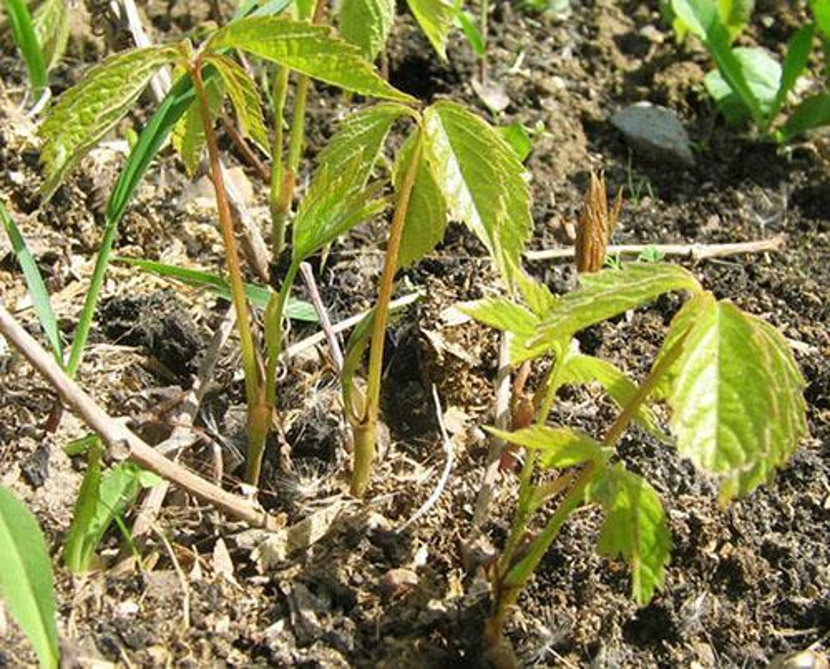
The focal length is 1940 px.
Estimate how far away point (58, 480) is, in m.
0.570
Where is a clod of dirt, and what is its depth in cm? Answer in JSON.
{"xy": [155, 329], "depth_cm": 61.9}
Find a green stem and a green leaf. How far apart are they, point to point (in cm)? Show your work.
Green stem: pixel (380, 327), depth ≈ 53.1 cm
Green leaf: pixel (306, 53), depth ≈ 49.3 cm
Offset in the image plane ≈ 7.2 cm
Depth offset = 53.1 - 49.3 = 3.8 cm
Distance = √(offset in the image plane² + depth offset²) = √(7.2² + 3.8²) = 8.1 cm
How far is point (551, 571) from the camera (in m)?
0.569
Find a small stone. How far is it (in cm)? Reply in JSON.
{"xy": [654, 133], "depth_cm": 75.2}
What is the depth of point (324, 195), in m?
0.524
